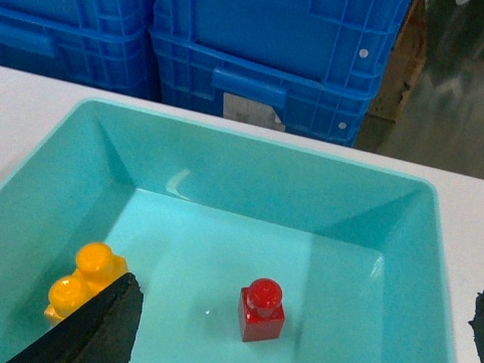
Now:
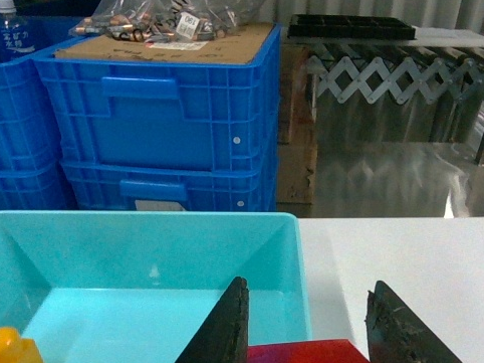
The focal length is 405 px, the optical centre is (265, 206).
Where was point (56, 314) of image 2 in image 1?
[141, 220]
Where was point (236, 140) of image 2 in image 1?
[363, 53]
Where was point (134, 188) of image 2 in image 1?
[228, 81]
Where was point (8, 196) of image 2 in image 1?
[90, 59]
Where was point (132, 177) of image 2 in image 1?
[227, 67]
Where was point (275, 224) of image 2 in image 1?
[408, 187]
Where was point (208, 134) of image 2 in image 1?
[331, 37]
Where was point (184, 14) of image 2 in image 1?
out of view
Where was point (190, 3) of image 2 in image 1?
out of view
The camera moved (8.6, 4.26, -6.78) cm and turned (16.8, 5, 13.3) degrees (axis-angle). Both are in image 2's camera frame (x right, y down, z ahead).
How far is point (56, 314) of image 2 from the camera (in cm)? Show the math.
In image 1: (141, 220)
Lens distortion: small
With the camera's turn undone = (141, 220) rotated by (-16.8, -5, -13.3) degrees = (113, 382)
Disparity in y = 382 - 314 = 68 px
Pixels from centre = 382 - 206 = 176 px
Depth = (focal length * move down - pixels from centre * move ahead) / disparity = (405 * 4.26 - 176 * (-6.78)) / 68 = (1725.3 - (-1193.28)) / 68 = 2918.58 / 68 = 42.9 cm
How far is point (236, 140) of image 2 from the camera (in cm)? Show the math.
In image 1: (363, 53)
Lens distortion: small
With the camera's turn undone = (363, 53) rotated by (-16.8, -5, -13.3) degrees = (300, 166)
Disparity in x = 300 - 236 = 64 px
Pixels from centre = 300 - 265 = 35 px
Depth = (focal length * move right - pixels from centre * move ahead) / disparity = (405 * 8.6 - 35 * (-6.78)) / 64 = (3483 - (-237.3)) / 64 = 3720.3 / 64 = 58.1 cm
